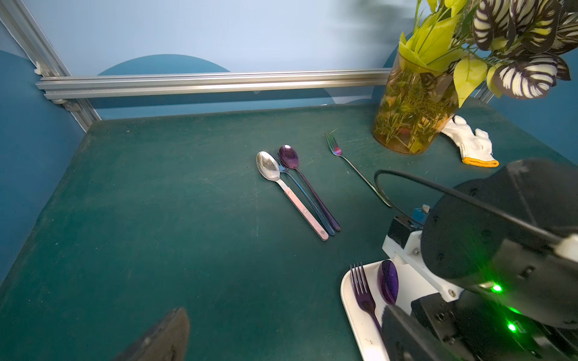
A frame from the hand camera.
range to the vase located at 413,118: 41.7 centimetres
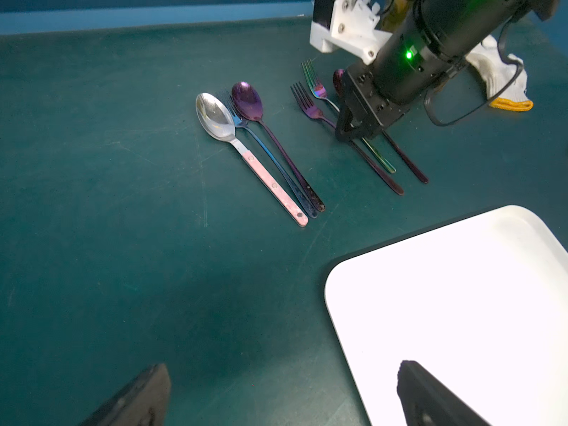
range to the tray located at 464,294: 25.9 centimetres
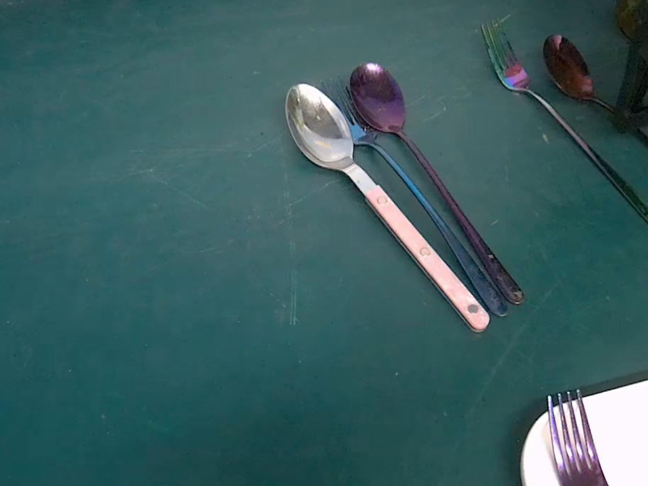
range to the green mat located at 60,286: 30.8 centimetres
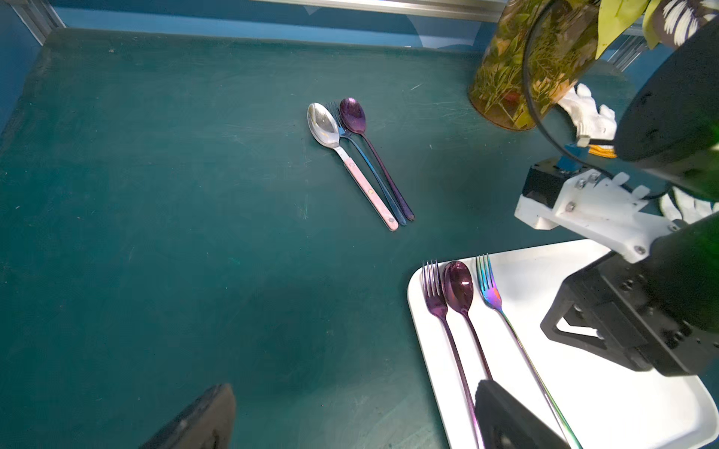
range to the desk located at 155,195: 29.0 centimetres
